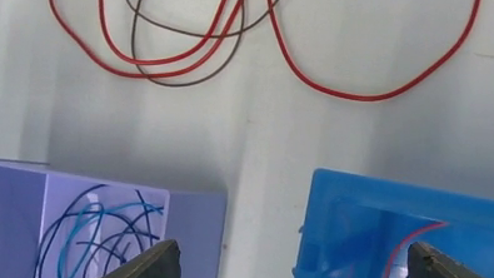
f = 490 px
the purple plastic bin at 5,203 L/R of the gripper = left
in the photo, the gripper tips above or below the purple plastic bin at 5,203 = below
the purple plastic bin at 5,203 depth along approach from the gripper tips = 5.4 in
